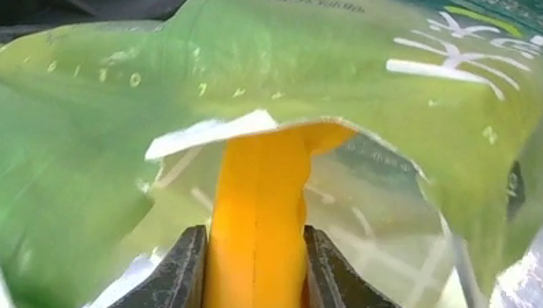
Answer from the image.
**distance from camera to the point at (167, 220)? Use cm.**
13.4 cm

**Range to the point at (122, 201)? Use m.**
0.135 m

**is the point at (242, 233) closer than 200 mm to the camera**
Yes

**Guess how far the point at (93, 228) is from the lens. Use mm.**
133 mm

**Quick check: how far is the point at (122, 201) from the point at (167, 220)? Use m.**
0.012 m

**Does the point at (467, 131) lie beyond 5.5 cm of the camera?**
Yes

